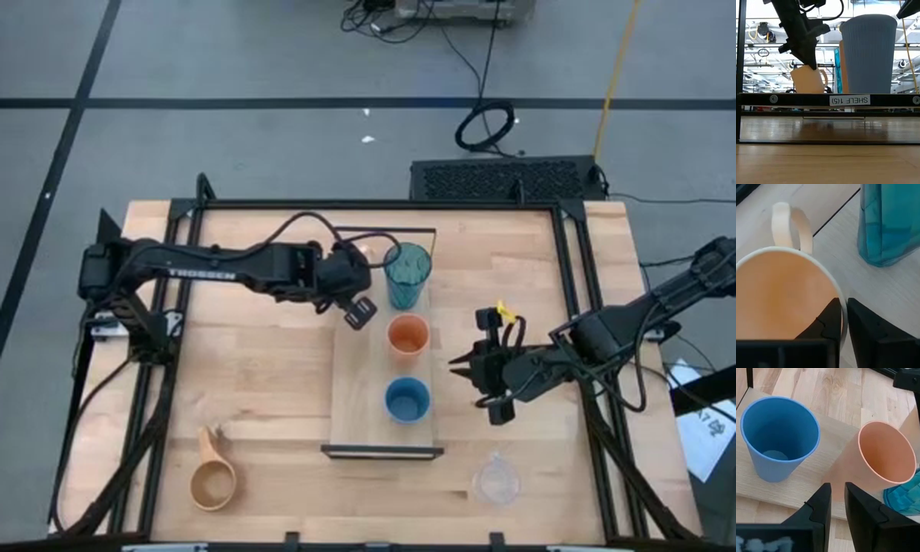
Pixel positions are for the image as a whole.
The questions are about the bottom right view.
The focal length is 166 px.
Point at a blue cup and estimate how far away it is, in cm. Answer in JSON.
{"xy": [779, 437], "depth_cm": 24.2}
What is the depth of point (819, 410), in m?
0.404
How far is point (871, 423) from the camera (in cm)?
18.5
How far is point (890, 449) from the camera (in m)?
0.212
